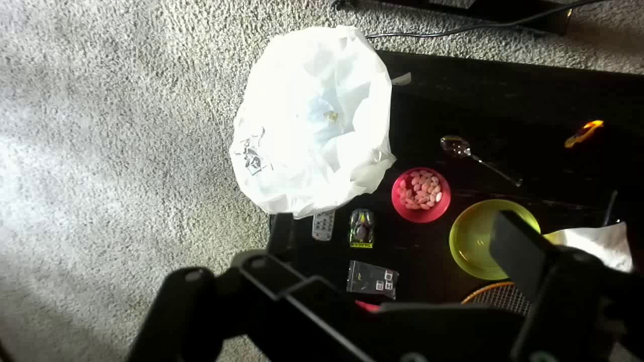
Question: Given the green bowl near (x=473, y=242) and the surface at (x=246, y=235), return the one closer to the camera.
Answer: The green bowl near (x=473, y=242).

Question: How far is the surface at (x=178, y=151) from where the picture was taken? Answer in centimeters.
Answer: 139.6 centimeters.

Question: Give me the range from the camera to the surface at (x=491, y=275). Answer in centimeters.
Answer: 82.5 centimeters.

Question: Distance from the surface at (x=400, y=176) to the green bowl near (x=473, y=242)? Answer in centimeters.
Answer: 22.5 centimeters.

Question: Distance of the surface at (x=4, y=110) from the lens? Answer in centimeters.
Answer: 149.9 centimeters.

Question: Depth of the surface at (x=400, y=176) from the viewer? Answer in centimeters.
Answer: 80.4 centimeters.

